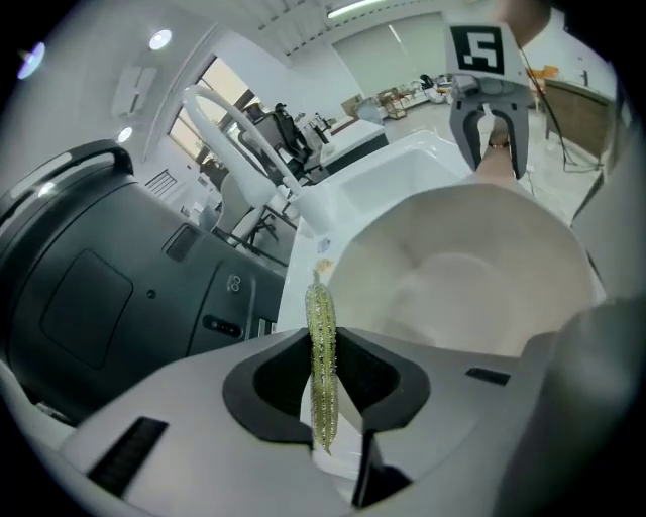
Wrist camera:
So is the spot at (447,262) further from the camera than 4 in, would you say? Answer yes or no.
Yes
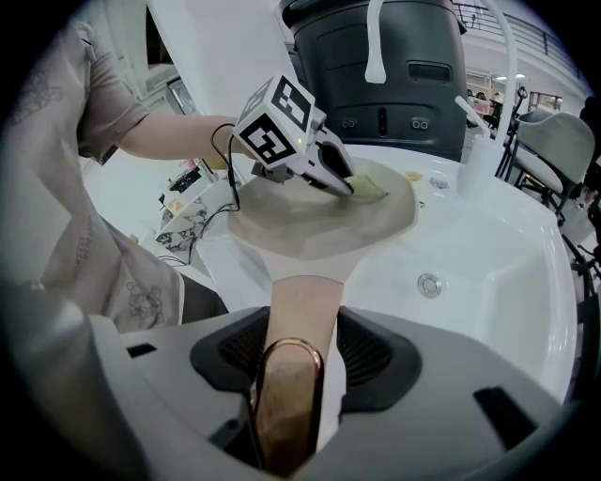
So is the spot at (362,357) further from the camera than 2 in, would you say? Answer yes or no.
Yes
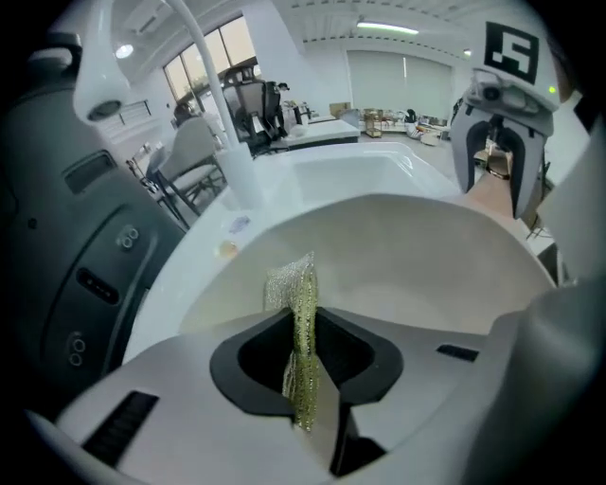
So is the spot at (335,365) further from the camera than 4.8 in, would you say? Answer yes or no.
No
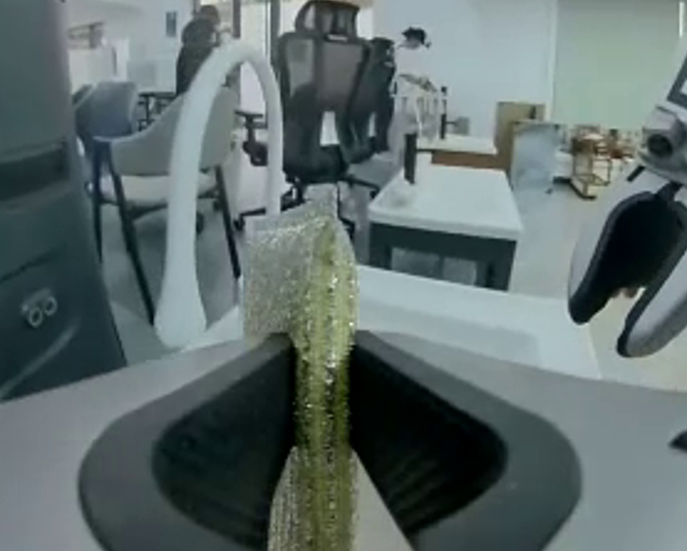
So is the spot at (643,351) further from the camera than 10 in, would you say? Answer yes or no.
No
